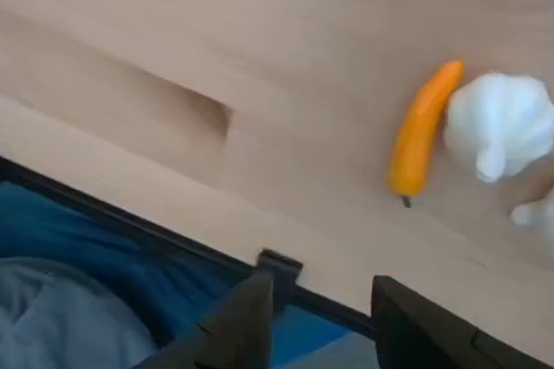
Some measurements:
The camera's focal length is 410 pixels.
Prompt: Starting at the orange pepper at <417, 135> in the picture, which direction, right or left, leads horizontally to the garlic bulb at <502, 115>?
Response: Right

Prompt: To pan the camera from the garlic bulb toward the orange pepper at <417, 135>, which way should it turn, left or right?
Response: Left

